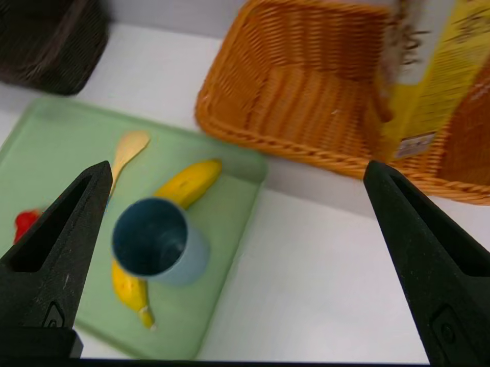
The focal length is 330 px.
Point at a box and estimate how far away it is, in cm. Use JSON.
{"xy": [442, 32], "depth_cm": 19.9}
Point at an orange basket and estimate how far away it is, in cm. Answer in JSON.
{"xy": [286, 90], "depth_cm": 42.7}
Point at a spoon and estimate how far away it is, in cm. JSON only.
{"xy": [134, 141], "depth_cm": 44.1}
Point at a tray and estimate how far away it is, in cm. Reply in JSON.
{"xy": [66, 134], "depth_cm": 48.0}
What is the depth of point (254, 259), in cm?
36.3
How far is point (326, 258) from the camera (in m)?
0.349
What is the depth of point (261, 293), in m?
0.349
